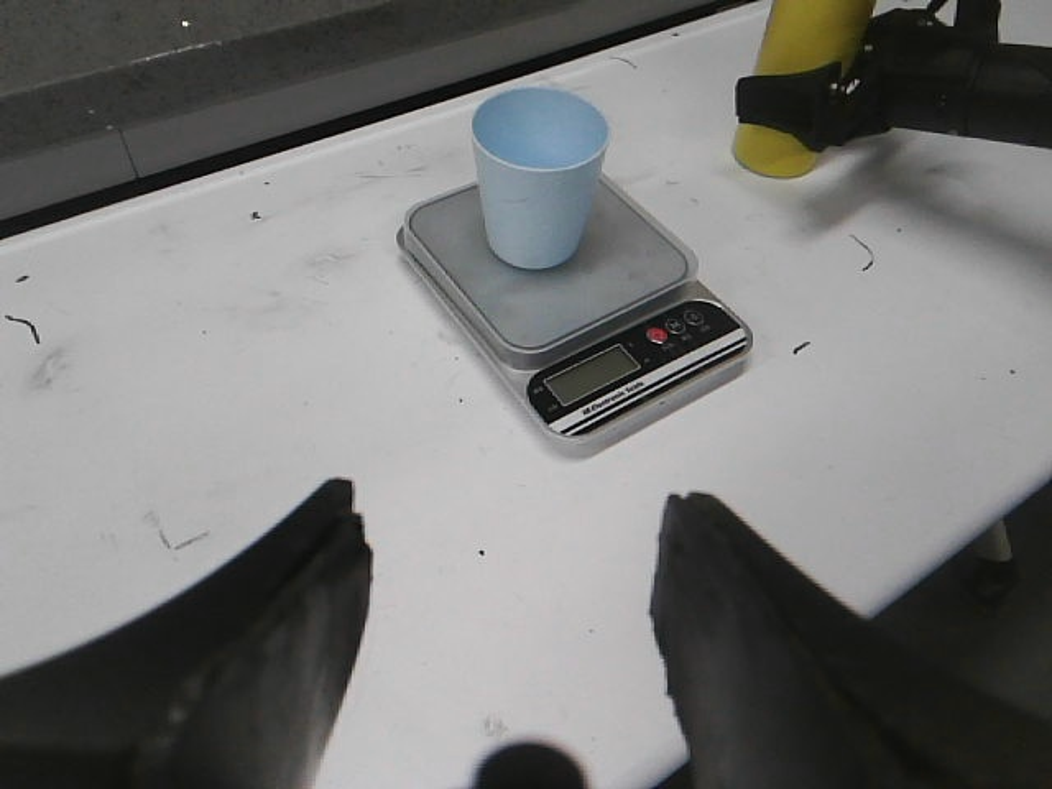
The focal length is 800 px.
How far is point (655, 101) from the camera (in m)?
0.676
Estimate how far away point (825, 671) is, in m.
0.074
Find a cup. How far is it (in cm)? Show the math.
Position in the image: (543, 138)
Edges: (534, 88), (557, 264)
Apparent span = √((557 − 534)² + (264 − 88)²) = 177 px
Actual span ≈ 9.9 cm
Depth = focal length × actual span / apparent span = 800 × 9.9 / 177 = 44.7 cm
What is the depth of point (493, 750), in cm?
34.2
